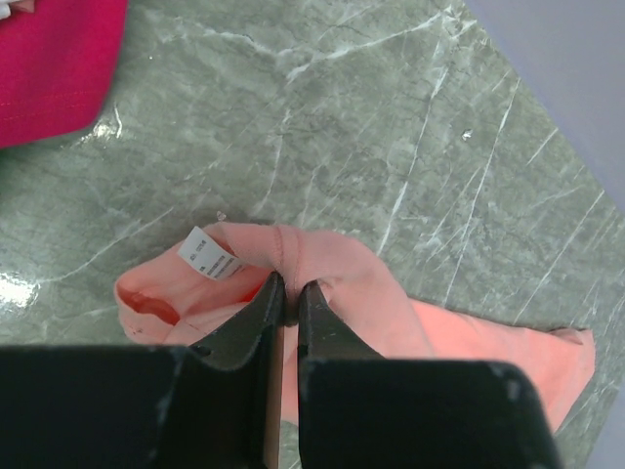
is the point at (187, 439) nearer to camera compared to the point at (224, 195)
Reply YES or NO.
YES
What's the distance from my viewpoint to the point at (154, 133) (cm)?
24.4 cm
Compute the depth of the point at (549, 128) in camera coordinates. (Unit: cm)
43.5 cm
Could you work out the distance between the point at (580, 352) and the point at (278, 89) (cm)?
54.4 cm
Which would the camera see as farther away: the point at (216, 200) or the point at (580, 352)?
The point at (580, 352)
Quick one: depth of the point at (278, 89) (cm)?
27.7 cm
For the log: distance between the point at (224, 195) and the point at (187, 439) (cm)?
24.7 cm
